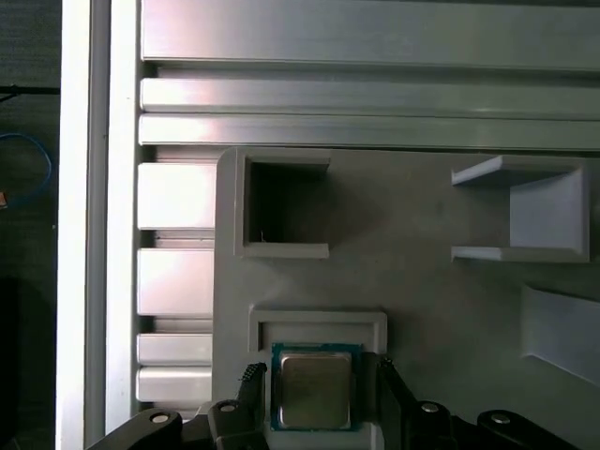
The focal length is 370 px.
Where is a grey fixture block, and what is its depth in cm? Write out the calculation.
Position in the image: (548, 187)
Opposite edges: (520, 157), (520, 261)
Span in the image = 261 − 157 = 104 px
Actual span ≈ 3.8 cm
Depth = focal length × actual span / span in the image = 370 × 3.8 / 104 = 13.5 cm
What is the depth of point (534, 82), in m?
0.18
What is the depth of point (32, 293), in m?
0.99
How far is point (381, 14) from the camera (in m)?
0.18
